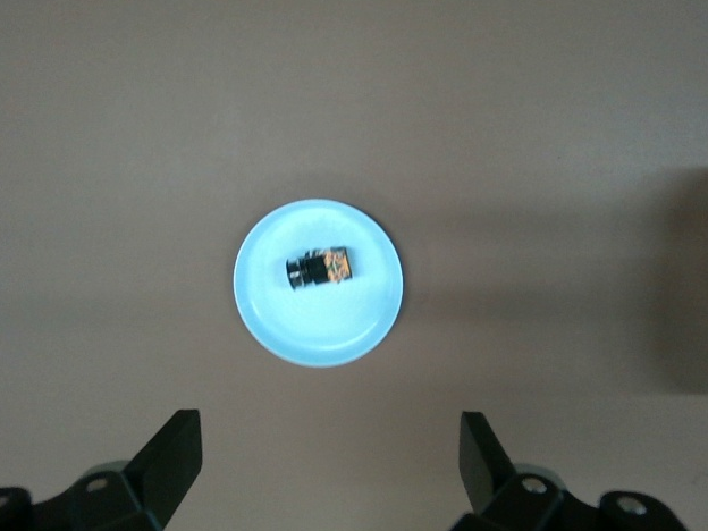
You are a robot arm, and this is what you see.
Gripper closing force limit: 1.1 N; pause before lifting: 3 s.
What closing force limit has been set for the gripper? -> 1.1 N
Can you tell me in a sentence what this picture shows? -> A light blue round plate holding a small black item with an orange patterned part sits on a plain greyish surface, with two black gripper fingers at the bottom of the view.
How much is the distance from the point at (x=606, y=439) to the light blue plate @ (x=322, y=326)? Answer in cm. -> 36
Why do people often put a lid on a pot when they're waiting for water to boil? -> A lid traps heat and steam, so the water boils sooner.
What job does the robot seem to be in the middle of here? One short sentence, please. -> The gripper seems to be positioned to pick up a small item or the dish it's on.
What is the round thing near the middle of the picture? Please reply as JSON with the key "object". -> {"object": "light blue plate"}
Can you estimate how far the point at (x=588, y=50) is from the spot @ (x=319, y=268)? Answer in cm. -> 35
